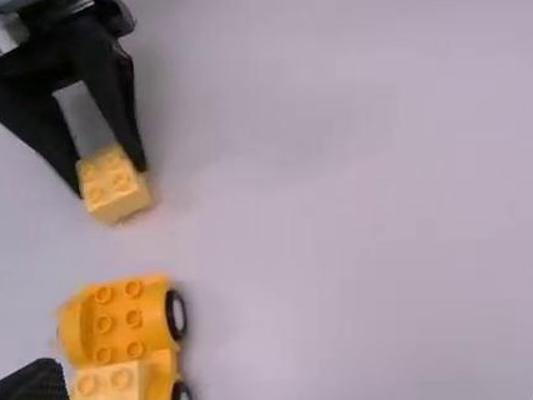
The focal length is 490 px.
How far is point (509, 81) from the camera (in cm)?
31.8
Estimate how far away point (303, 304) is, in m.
0.27
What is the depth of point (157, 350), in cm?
24.7
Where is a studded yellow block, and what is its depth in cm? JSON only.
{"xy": [115, 193], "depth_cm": 28.4}
